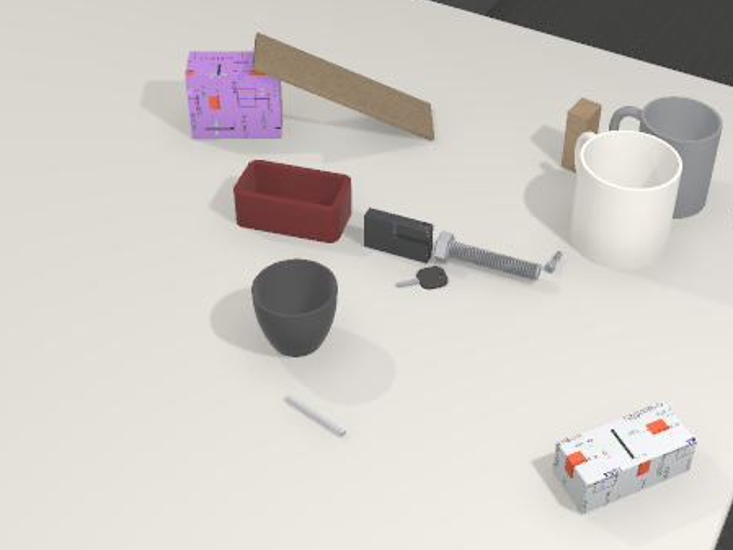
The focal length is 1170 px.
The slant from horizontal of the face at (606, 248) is 90°.
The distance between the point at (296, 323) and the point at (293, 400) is 0.06 m.
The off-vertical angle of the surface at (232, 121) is 0°.
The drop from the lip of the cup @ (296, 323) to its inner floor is 0.05 m.
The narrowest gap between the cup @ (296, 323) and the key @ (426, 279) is 0.08 m.
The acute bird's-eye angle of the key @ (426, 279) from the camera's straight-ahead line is 74°.
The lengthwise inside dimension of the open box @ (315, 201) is 0.09 m.
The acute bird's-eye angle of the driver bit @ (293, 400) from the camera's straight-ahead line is 49°.
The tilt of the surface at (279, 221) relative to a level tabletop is 90°.
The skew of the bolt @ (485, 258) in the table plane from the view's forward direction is 66°.
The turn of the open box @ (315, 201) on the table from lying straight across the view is 16°.
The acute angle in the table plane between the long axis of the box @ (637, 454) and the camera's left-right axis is 23°.
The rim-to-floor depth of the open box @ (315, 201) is 0.03 m.
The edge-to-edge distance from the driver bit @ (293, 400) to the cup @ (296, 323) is 0.04 m.
